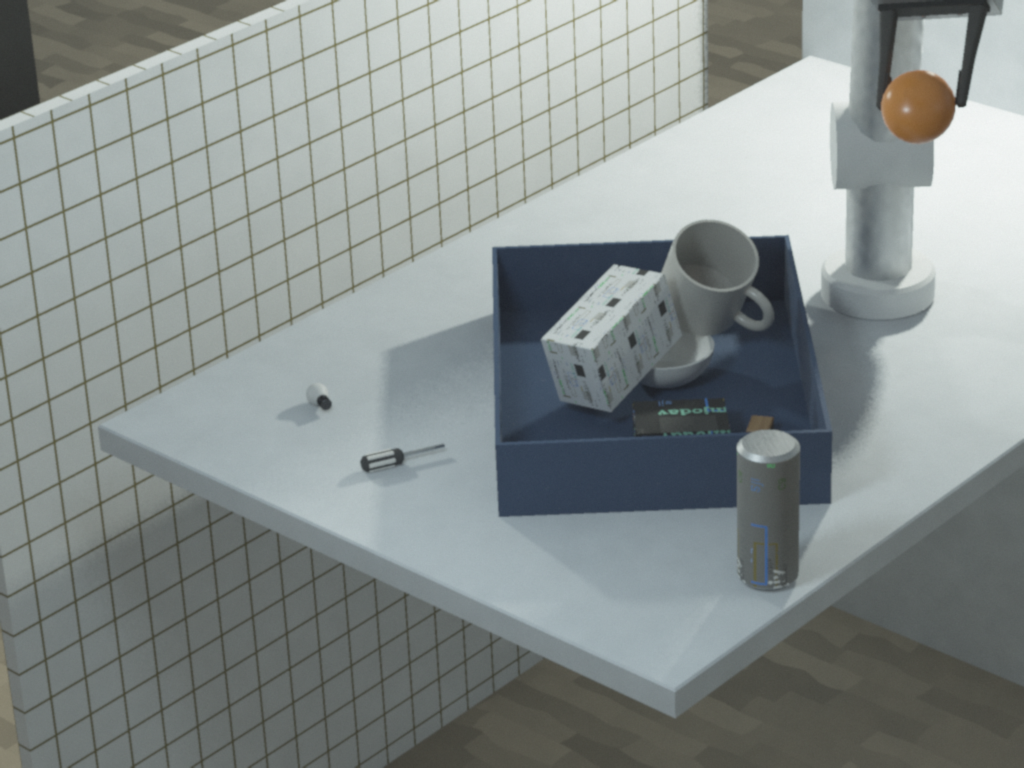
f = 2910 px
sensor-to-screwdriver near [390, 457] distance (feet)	8.9
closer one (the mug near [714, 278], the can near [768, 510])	can
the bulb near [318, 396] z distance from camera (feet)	9.2
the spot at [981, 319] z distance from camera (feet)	9.6
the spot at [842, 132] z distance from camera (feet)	9.4
